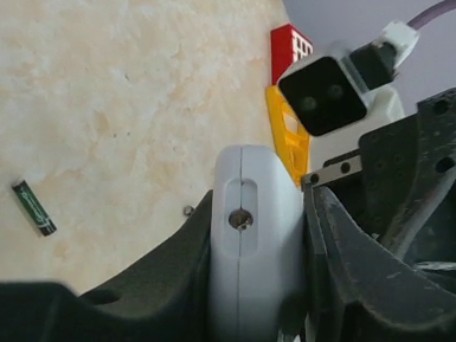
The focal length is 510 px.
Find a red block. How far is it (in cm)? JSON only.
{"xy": [289, 44], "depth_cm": 70.3}
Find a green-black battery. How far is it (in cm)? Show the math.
Position in the image: (27, 198)
Edge pixels: (18, 183), (50, 234)
Span in pixels = sqrt((50 - 18)^2 + (234 - 183)^2) = 60 px
Actual span ≈ 4.2 cm
Distance = focal length * actual span / span in pixels = 510 * 4.2 / 60 = 35.7 cm
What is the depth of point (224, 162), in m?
0.117
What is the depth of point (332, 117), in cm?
28.6
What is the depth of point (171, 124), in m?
0.507
